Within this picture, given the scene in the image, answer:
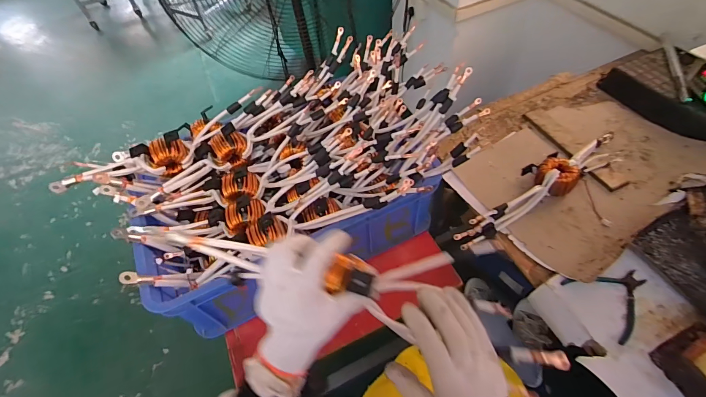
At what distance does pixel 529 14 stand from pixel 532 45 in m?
0.13

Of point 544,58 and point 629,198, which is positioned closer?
point 629,198

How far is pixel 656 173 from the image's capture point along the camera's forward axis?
2.696 feet

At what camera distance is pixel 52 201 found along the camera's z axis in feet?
6.98

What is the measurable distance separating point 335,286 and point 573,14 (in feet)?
5.18

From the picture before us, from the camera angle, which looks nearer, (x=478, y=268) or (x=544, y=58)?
(x=478, y=268)

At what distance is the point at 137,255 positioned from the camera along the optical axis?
635 mm

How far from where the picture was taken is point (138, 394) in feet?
4.53

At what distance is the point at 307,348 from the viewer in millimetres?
358

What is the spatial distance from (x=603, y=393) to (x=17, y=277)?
2.54m

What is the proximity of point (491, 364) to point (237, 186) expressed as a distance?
0.55m

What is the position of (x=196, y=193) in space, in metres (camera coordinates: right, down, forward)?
(-0.340, -0.011, 0.736)

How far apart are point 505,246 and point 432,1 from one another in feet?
3.83

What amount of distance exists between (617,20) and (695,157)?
68.7 cm

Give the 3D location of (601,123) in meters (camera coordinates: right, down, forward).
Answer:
(0.714, -0.214, 0.972)

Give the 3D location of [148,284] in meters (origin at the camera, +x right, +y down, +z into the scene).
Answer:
(-0.362, 0.153, 0.600)

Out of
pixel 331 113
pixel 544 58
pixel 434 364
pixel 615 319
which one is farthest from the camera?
pixel 544 58

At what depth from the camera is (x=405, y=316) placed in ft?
1.13

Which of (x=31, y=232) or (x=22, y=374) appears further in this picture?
(x=31, y=232)

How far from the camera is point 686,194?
741 mm

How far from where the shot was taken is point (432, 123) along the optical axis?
26.56 inches

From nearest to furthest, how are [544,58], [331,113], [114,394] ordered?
[331,113] < [114,394] < [544,58]

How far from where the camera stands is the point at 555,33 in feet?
4.81
